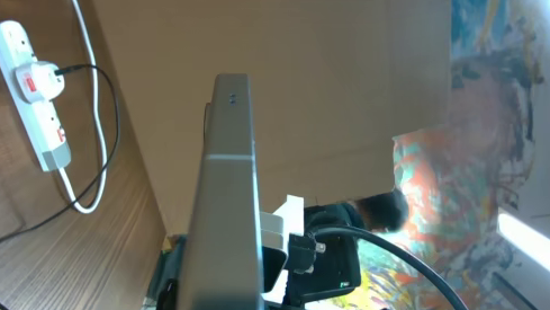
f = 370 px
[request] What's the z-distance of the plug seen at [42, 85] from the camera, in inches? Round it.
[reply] 18 in
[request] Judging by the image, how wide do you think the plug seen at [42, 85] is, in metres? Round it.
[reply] 0.05 m
